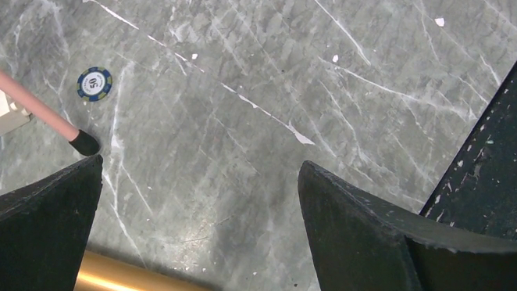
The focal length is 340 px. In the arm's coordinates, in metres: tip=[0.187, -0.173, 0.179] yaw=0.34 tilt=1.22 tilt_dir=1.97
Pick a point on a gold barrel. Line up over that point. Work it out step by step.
Gold barrel: at (113, 282)
Spot straight below the gripper: (234, 203)
Gap right in the picture ≈ -0.099 m
Gap up in the picture ≈ -0.066 m
Picture right, in the arm's axes = (cos(yaw), sin(yaw)) = (cos(0.34), sin(0.34)) = (0.943, 0.333)
Picture up, in the arm's axes = (-sin(yaw), cos(yaw)) = (-0.333, 0.943)
Move = gap right · picture right + gap up · picture up = -0.099 · (0.943, 0.333) + (-0.066) · (-0.333, 0.943) = (-0.071, -0.095) m
New position = tip + move = (0.187, -0.173) + (-0.071, -0.095) = (0.116, -0.268) m
Length of the move = √((-0.071)² + (-0.095)²) = 0.119 m
Lined up before the move (within 0.02 m)? 0.119 ≥ 0.02, so no
